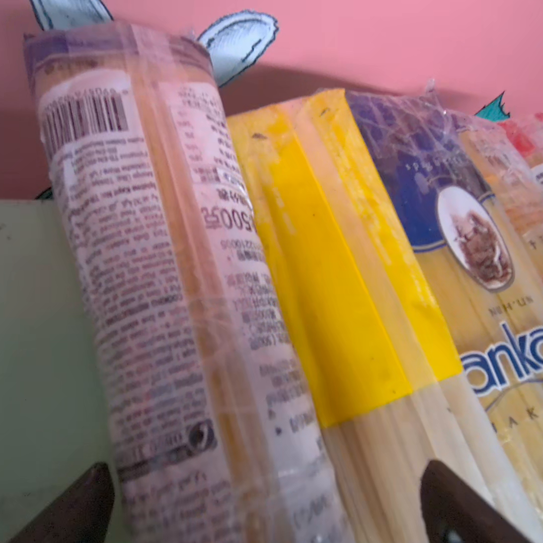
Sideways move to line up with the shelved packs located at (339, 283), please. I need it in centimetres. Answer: Right by 3.1 cm
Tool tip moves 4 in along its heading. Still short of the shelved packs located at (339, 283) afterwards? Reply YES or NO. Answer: NO
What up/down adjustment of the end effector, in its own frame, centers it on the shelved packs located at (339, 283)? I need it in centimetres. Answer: Up by 3.0 cm
